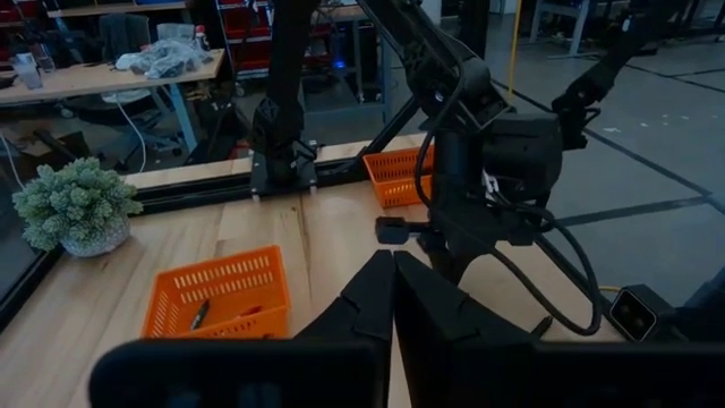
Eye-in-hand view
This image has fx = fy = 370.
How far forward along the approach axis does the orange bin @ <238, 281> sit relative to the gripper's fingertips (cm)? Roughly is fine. ~33 cm
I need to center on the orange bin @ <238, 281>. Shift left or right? left
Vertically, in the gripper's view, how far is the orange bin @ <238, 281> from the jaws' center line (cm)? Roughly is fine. down: 21 cm
